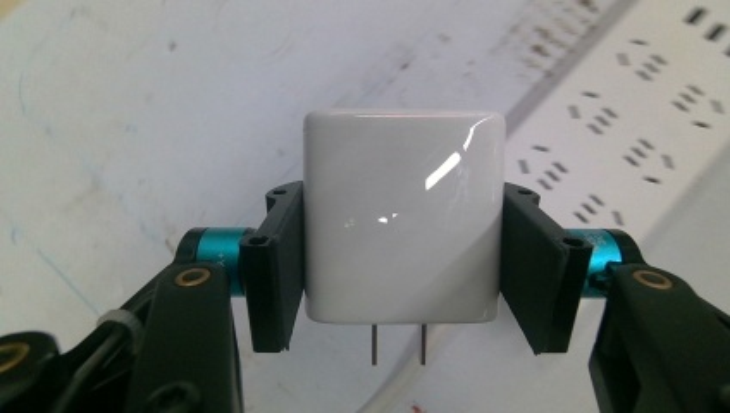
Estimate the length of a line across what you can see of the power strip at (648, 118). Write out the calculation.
True span ≈ 8.7 cm
Endpoints: (584, 58), (705, 171)
Apparent span = √((705 − 584)² + (171 − 58)²) = 166 px
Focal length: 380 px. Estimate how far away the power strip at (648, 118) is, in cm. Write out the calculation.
Distance from the camera = focal length × true span / apparent span = 380 × 8.7 / 166 = 19.9 cm
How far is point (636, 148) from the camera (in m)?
0.198
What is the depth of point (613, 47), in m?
0.205
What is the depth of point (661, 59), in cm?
20.4
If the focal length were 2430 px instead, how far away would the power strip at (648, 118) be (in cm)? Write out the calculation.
Distance from the camera = focal length × true span / apparent span = 2430 × 8.7 / 166 = 127.4 cm
